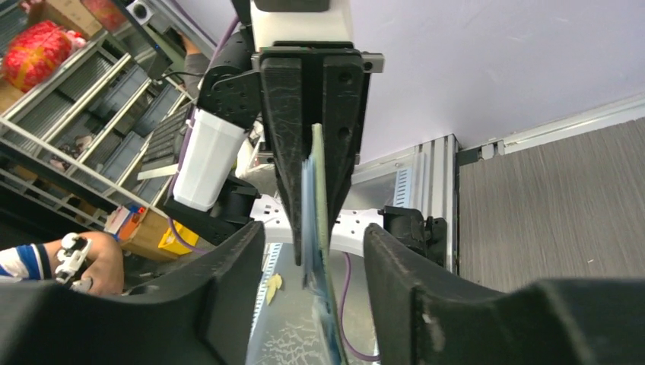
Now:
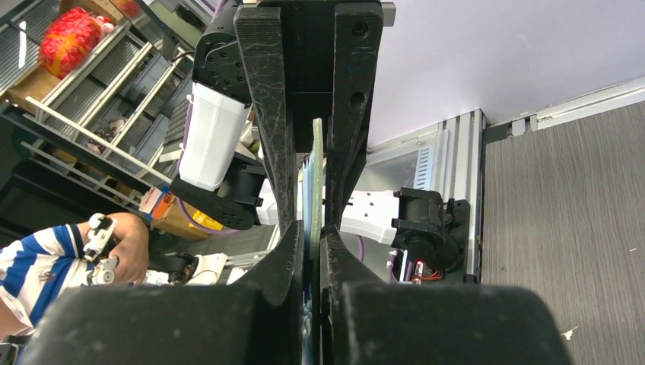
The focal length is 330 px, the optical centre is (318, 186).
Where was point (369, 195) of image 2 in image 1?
[355, 214]
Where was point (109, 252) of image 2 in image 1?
[82, 273]
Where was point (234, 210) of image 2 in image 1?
[226, 229]
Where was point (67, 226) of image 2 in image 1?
[32, 246]
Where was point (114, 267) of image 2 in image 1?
[88, 289]
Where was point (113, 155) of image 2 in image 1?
[78, 172]
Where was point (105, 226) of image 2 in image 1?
[80, 246]
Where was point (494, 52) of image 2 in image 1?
[465, 84]
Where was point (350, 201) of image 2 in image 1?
[338, 220]
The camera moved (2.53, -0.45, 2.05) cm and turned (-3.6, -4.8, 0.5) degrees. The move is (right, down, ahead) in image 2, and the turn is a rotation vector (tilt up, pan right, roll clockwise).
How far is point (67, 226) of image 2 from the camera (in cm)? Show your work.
Same point in image 1: (32, 246)
Lens distortion: small
With the camera's turn undone = (32, 246) rotated by (3.6, 4.8, -0.5) degrees = (80, 224)
Shift in x = 80 - 67 = 13 px
Pixels from centre = 80 - 318 = -238 px
Depth = (focal length * move right - pixels from centre * move ahead) / shift = (330 * 2.53 - (-238) * 2.05) / 13 = (834.9 - (-487.9)) / 13 = 1322.8 / 13 = 101.8 cm
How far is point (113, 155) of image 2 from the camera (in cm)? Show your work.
Same point in image 1: (78, 172)
Lens distortion: small
With the camera's turn undone = (78, 172) rotated by (3.6, 4.8, -0.5) degrees = (117, 154)
Shift in x = 117 - 113 = 4 px, too small to triangulate
Depth by eye ≈ 330.2 cm
